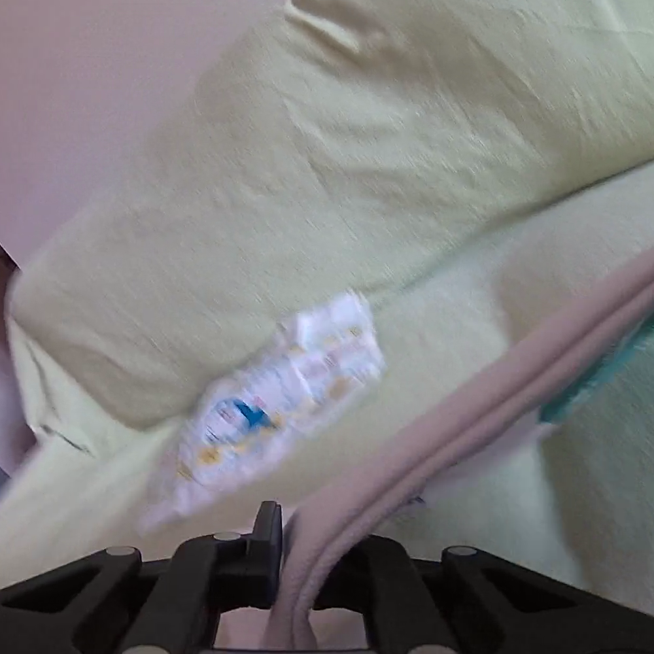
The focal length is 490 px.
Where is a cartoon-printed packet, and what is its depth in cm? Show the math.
Location: (324, 356)
Edges: (140, 521), (371, 314)
Size in the image = √((371 - 140)² + (521 - 314)²) = 310 px
True size ≈ 40.2 cm
Depth = focal length · true size / size in the image = 490 · 40.2 / 310 = 63.5 cm
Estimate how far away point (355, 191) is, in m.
0.619
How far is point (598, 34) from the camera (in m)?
0.392
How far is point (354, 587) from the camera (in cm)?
9.7
